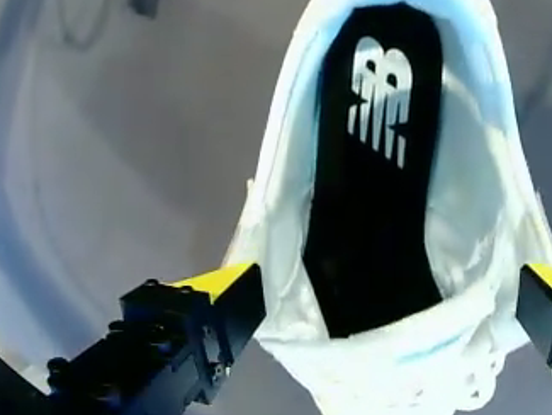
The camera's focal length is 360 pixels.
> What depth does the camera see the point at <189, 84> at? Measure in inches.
8.7 in
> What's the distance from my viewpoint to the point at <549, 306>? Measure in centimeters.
7.0 cm
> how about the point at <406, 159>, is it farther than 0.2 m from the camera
no
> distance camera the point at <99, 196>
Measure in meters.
0.270 m
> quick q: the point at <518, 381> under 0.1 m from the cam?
no
